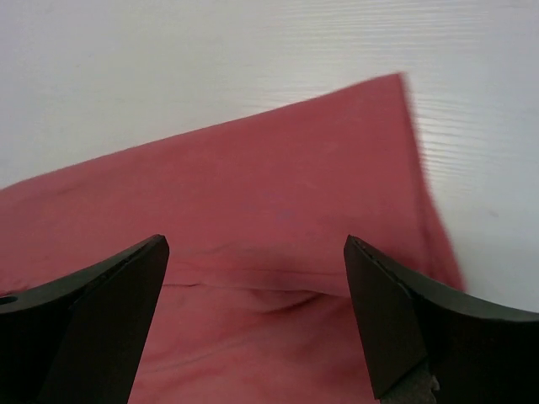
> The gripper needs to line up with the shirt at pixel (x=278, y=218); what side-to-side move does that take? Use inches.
right: 0.5in
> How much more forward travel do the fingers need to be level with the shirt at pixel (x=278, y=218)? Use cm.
~6.7cm
